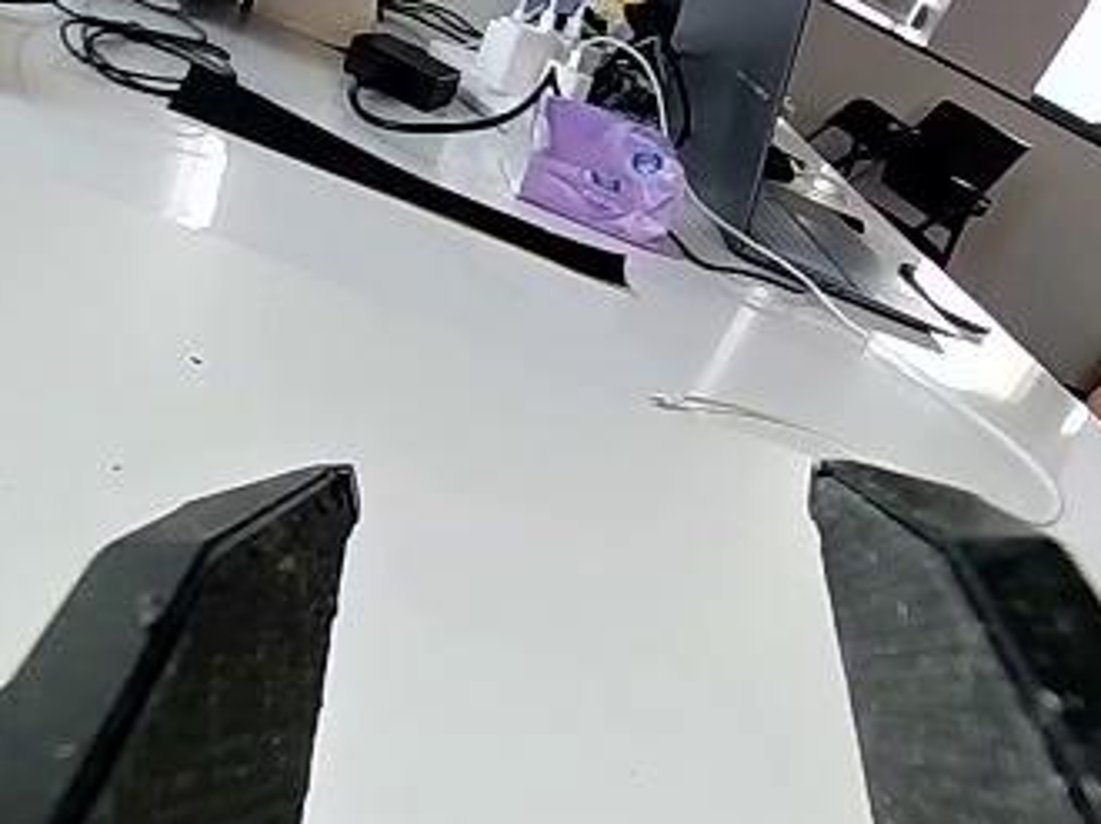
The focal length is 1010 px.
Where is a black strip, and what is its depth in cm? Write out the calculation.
Position in the image: (215, 101)
Endpoints: (183, 87), (620, 269)
Size in the image = √((620 - 183)² + (269 - 87)²) = 473 px
Actual size ≈ 28.2 cm
Distance from the camera = focal length × actual size / size in the image = 1010 × 28.2 / 473 = 60.2 cm
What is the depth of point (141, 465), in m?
0.304
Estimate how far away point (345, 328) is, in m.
0.435
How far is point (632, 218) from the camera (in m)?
0.727
